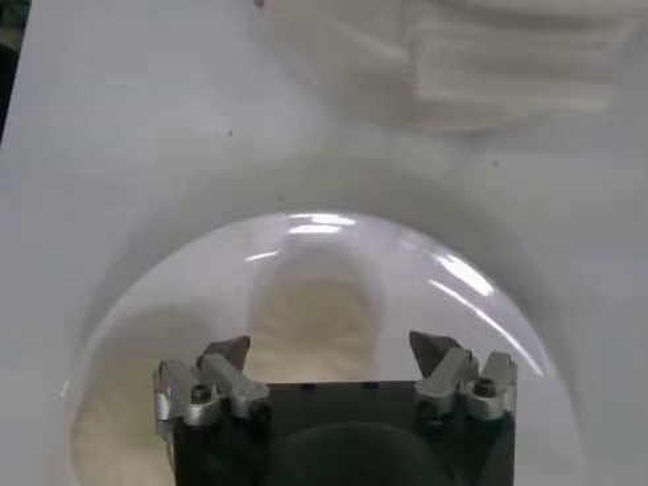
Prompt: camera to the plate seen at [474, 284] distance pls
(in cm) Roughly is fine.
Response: 27 cm

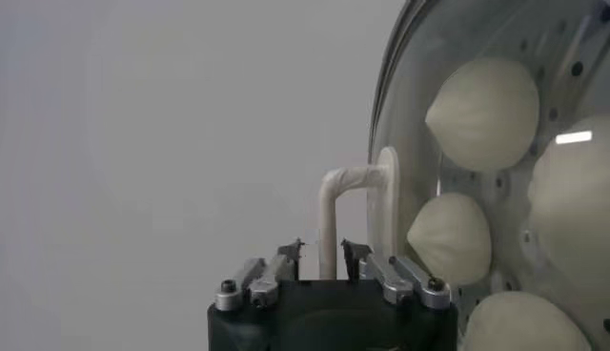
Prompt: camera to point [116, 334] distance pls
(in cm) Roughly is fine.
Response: 47 cm

